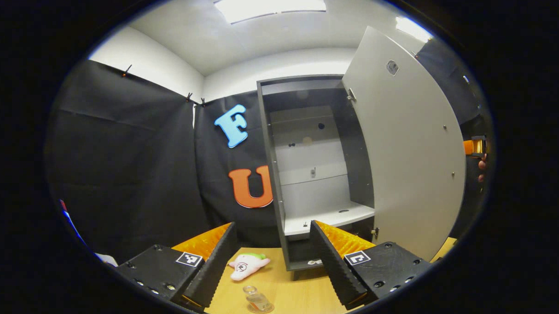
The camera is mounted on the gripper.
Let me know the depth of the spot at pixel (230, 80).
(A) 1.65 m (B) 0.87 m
A

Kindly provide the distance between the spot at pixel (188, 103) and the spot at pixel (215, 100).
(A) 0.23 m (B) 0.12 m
A

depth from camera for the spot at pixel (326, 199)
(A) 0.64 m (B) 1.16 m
A

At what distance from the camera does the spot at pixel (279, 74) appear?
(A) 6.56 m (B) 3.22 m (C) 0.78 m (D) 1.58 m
D

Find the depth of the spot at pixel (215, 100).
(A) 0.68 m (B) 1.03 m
B

